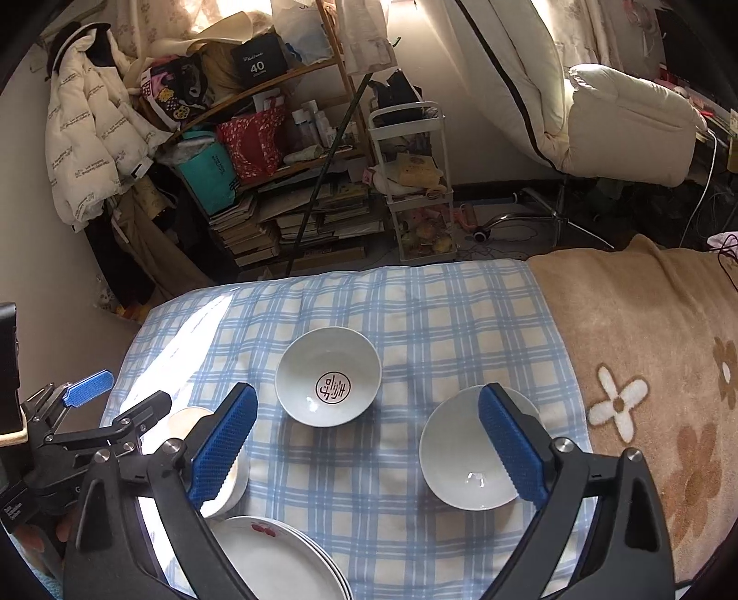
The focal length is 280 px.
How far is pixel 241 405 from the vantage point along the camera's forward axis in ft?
0.32

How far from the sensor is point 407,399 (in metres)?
0.30

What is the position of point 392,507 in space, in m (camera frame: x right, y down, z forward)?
(0.024, 0.196, 0.227)

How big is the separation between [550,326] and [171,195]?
1.31 meters

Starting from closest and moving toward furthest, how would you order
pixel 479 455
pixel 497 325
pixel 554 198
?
pixel 479 455, pixel 497 325, pixel 554 198

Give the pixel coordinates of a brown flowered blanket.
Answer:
[645,369]

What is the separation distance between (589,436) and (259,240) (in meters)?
1.15

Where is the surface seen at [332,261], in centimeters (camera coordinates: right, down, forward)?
(-14.3, -18.0, 114.2)

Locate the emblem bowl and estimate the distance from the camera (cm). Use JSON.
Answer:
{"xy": [328, 376], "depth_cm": 33.1}

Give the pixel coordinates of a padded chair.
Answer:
[622,123]

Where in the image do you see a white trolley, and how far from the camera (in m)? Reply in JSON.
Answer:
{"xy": [415, 185], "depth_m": 0.748}

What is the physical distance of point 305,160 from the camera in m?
0.86

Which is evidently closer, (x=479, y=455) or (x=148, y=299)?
(x=479, y=455)

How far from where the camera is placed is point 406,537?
0.666ft

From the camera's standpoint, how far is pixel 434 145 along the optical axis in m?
0.88

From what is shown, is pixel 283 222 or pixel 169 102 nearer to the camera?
pixel 169 102

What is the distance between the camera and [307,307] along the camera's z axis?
42.3 cm

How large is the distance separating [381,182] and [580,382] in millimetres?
738

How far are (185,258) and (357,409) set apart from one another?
3.495 feet

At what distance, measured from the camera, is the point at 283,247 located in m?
1.11

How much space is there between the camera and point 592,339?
0.27 metres

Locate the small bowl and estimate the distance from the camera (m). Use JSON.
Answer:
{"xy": [466, 456], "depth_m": 0.237}

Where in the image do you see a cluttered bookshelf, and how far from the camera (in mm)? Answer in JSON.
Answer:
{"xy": [286, 185], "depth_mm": 969}
